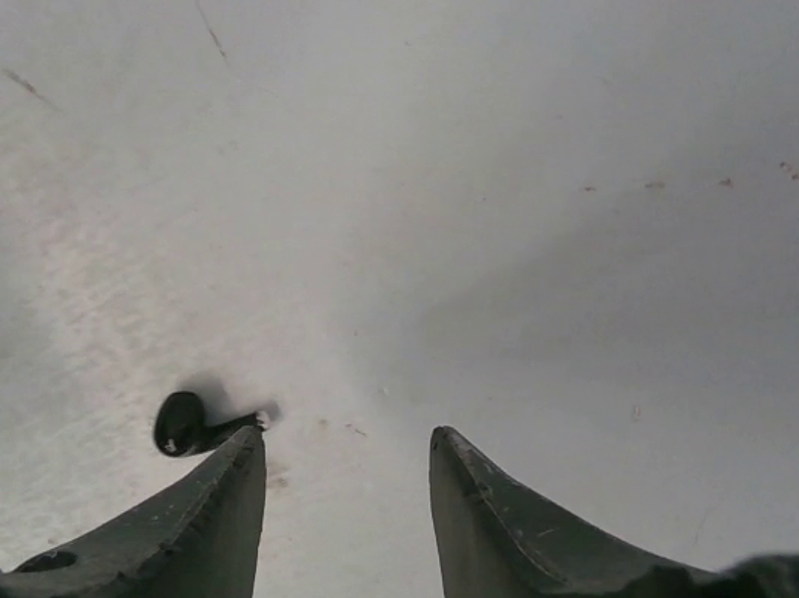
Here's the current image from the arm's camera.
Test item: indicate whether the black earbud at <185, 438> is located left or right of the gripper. My answer: left.
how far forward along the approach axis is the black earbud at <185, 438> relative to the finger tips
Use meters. 0.017 m more.
